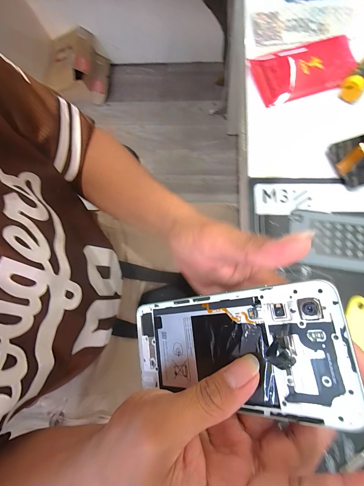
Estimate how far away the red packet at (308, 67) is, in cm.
35.2
